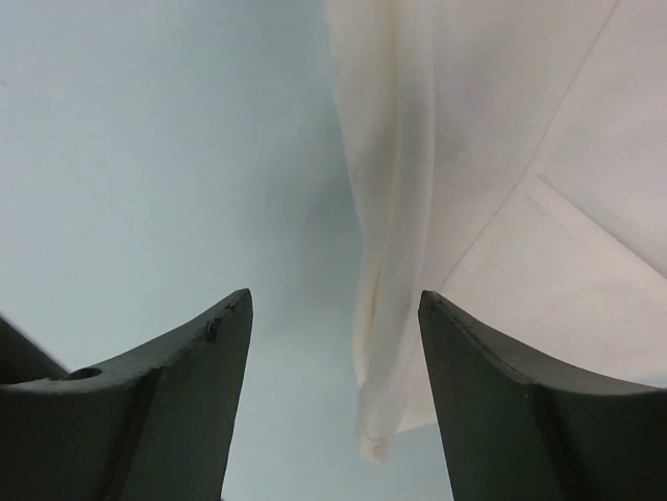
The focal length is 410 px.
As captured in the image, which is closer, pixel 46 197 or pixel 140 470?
pixel 140 470

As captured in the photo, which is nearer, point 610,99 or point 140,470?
point 140,470

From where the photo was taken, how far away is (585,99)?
0.587 ft

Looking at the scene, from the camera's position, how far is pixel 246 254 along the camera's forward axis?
203 millimetres

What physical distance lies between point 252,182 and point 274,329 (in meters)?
0.076

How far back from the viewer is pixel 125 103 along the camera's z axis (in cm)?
18.8

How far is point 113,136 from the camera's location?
0.192m

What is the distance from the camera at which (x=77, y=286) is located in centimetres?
20.9

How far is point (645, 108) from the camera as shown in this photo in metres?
0.179

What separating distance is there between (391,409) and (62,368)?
18.0 centimetres

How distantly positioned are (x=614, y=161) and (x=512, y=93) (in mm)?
57

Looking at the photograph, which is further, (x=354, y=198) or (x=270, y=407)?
(x=270, y=407)

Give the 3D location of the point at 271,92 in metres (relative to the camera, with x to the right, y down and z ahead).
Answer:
(-0.031, -0.074, 0.186)

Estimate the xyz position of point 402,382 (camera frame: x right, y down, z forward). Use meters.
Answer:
(0.033, 0.066, 0.207)

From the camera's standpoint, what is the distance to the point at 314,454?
0.750 feet

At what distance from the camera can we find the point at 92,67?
185 mm

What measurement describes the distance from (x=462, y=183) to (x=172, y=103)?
140 mm
